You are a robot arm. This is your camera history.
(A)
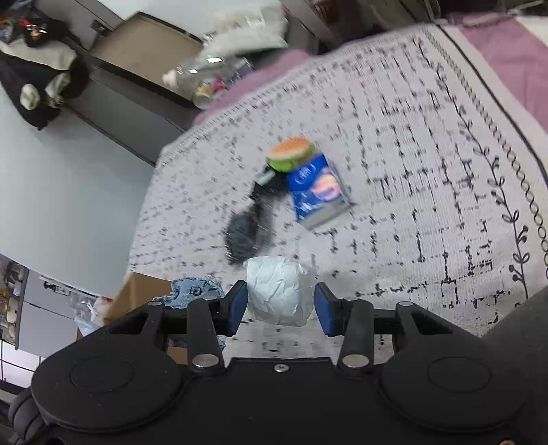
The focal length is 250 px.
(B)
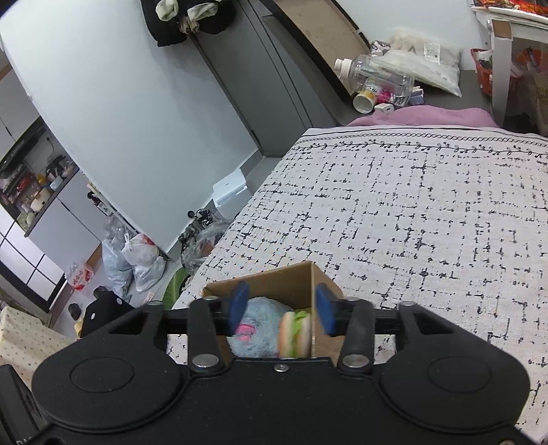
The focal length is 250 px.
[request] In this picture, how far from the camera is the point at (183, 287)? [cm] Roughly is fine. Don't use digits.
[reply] one hundred sixteen centimetres
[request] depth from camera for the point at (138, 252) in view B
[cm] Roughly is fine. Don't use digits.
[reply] one hundred twenty centimetres
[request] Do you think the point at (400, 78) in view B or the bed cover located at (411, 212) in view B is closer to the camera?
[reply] the bed cover located at (411, 212) in view B
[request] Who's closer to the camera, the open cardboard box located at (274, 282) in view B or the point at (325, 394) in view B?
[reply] the point at (325, 394) in view B
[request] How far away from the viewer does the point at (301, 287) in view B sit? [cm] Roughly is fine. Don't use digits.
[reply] twenty-eight centimetres
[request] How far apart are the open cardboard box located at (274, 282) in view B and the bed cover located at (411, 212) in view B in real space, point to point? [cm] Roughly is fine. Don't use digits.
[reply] twenty-two centimetres
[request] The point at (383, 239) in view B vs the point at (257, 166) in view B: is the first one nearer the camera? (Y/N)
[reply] Y
